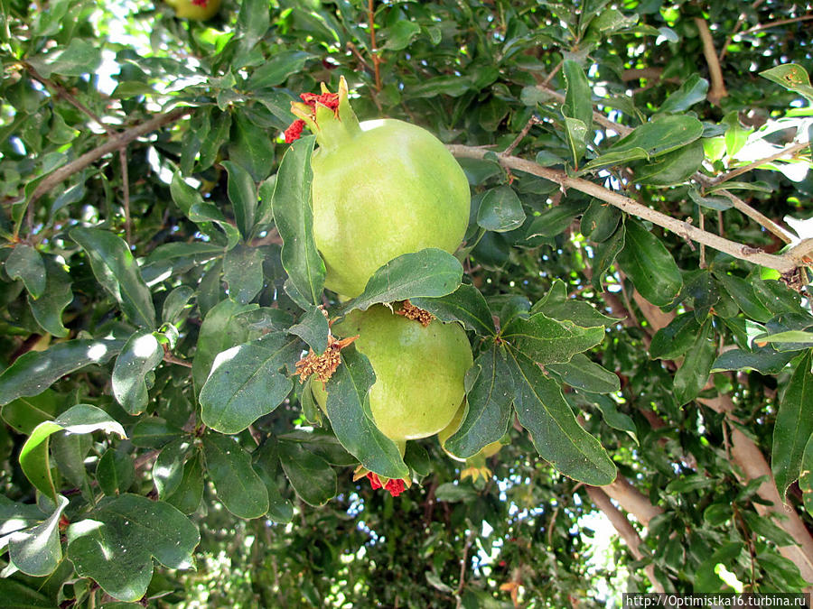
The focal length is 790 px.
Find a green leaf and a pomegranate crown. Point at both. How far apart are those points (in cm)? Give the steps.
Green leaf: pixel (298, 224), depth ≈ 33.1 cm
Pomegranate crown: pixel (324, 116), depth ≈ 35.9 cm
Gap in the image plane ≈ 5.2 cm
Depth gap = 35.9 - 33.1 = 2.8 cm
Straight-line distance = √(gap in the image plane² + depth gap²) = √(5.2² + 2.8²) = 5.9 cm
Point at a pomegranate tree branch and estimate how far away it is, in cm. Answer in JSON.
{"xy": [637, 209], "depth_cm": 38.2}
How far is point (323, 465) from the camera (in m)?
0.472
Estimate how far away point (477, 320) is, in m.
0.365
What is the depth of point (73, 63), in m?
0.485
